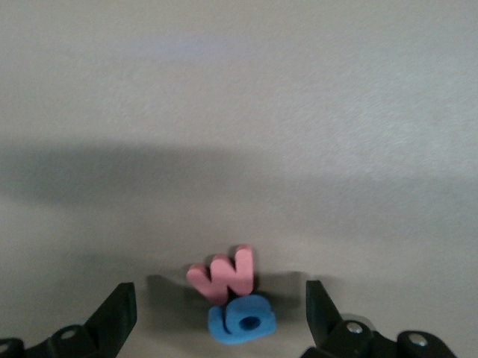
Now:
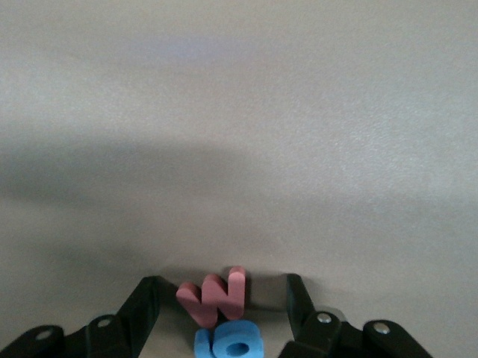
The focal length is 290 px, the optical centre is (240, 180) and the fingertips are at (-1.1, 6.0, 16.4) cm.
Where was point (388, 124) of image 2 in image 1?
[380, 92]
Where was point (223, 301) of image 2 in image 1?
[232, 278]
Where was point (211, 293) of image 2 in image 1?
[220, 271]
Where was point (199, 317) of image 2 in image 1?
[210, 295]
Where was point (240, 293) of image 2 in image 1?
[248, 269]
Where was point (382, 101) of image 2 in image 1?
[371, 70]
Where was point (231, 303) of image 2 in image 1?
[240, 279]
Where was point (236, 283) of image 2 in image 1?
[243, 260]
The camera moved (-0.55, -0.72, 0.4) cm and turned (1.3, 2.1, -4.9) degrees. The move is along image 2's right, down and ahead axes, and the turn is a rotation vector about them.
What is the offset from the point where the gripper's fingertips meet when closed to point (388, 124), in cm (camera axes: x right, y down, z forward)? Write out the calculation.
Same point in image 1: (380, 92)
Lens distortion: small
Without the rotation = (380, 92) rotated by (-1.3, -2.1, 4.9) degrees = (373, 112)
Disparity in x = 373 − 388 = -15 px
Pixels from centre = 373 − 240 = 133 px
Depth = (focal length × move right − pixels from centre × move ahead) ÷ disparity = (290 × (-0.55) − 133 × 0.4) ÷ (-15) = (-159.5 − 53.2) ÷ (-15) = -212.7 ÷ (-15) = 14.2 cm
Right of the camera = (x − centre x) × depth ÷ focal length = (388 − 240) × 14.2 ÷ 290 = 7.2 cm
Down from the camera = (y − centre y) × depth ÷ focal length = (124 − 180) × 14.2 ÷ 290 = -2.7 cm
From the fingertips = (right, down, depth) − fingertips = (7.2, -2.7, 14.2) − (-1.1, 6.0, 16.4) = (8.3, -8.7, -2.2) cm
Between the fingers? no
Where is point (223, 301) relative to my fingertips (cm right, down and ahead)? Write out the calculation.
Same point in image 1: (232, 278)
Lens distortion: small
Without the rotation = (232, 278) rotated by (-1.3, -2.1, 4.9) degrees = (213, 284)
Disparity in y = 284 − 301 = -17 px
Pixels from centre = 284 − 180 = 104 px
Depth = (focal length × move down − pixels from centre × move ahead) ÷ disparity = (290 × (-0.72) − 104 × 0.4) ÷ (-17) = (-208.8 − 41.6) ÷ (-17) = -250.4 ÷ (-17) = 14.7 cm
Right of the camera = (x − centre x) × depth ÷ focal length = (223 − 240) × 14.7 ÷ 290 = -0.9 cm
Down from the camera = (y − centre y) × depth ÷ focal length = (301 − 180) × 14.7 ÷ 290 = 6.1 cm
From the fingertips = (right, down, depth) − fingertips = (-0.9, 6.1, 14.7) − (-1.1, 6.0, 16.4) = (0.2, 0.1, -1.7) cm
Between the fingers? yes
